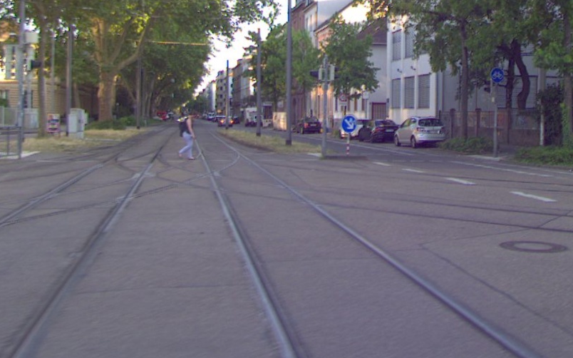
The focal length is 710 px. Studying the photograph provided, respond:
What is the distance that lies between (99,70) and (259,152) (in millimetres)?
21200

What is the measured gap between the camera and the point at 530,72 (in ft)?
126

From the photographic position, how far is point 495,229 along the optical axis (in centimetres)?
927

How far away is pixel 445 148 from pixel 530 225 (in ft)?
75.0

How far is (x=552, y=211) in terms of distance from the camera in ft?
36.3

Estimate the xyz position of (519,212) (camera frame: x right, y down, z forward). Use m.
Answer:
(3.63, 0.51, 10.75)

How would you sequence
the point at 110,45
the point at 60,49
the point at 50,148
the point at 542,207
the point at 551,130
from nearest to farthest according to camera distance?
the point at 542,207 → the point at 50,148 → the point at 551,130 → the point at 60,49 → the point at 110,45

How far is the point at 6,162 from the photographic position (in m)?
21.4

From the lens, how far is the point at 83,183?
16.0 m

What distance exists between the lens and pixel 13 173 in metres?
18.6

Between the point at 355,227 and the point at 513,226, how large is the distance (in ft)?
7.12

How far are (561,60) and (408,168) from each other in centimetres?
723

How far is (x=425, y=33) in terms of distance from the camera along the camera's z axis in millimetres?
40336

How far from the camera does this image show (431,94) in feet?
155

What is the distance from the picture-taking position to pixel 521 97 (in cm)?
3874

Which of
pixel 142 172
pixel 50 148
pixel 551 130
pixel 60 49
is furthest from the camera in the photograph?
pixel 60 49

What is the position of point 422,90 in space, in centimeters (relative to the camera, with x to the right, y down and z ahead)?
(976, -609, 4962)

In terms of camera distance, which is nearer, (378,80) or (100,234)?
(100,234)

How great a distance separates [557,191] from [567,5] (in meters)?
11.1

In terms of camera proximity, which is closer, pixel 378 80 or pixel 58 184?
pixel 58 184

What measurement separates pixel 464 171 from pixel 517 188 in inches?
206

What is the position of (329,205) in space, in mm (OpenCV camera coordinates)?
(753, 420, 12070)

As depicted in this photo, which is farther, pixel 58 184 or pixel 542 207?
pixel 58 184
